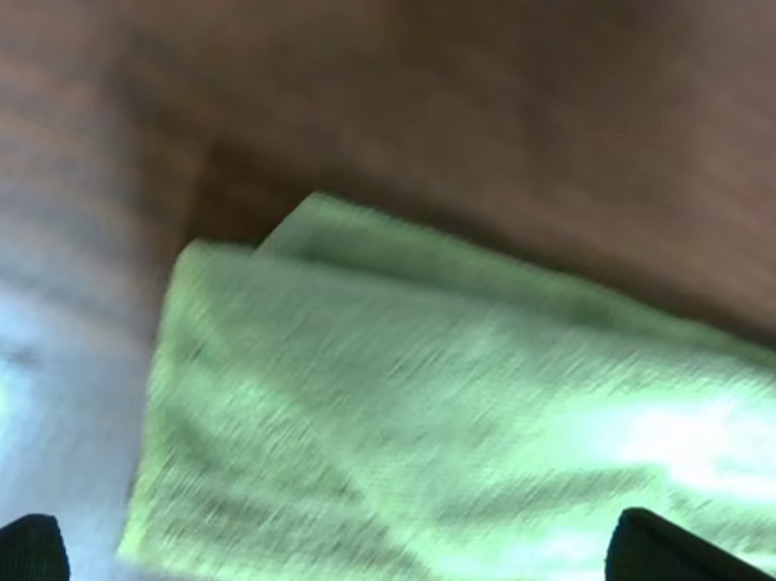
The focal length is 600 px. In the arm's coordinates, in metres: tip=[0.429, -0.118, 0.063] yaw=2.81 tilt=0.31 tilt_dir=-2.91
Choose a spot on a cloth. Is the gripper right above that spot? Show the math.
Cloth: at (424, 402)
Where the gripper would land: (258, 389)
Error right in the image ~ 0.046 m
Error up in the image ~ -0.007 m
Image right, in the arm's axes = (cos(yaw), sin(yaw)) = (cos(2.81), sin(2.81)) = (-0.946, 0.326)
Image up, in the arm's axes = (-sin(yaw), cos(yaw)) = (-0.326, -0.946)
Move = error right * image right + error up * image up = 0.046 * (-0.946, 0.326) + (-0.007) * (-0.326, -0.946) = (-0.041, 0.022) m
Target = tip + move = (0.429, -0.118) + (-0.041, 0.022) = (0.388, -0.096) m
Length of the move = sqrt((-0.041)**2 + 0.022**2) = 0.047 m
Lined up (within 0.02 m)? 0.047 >= 0.02, so no
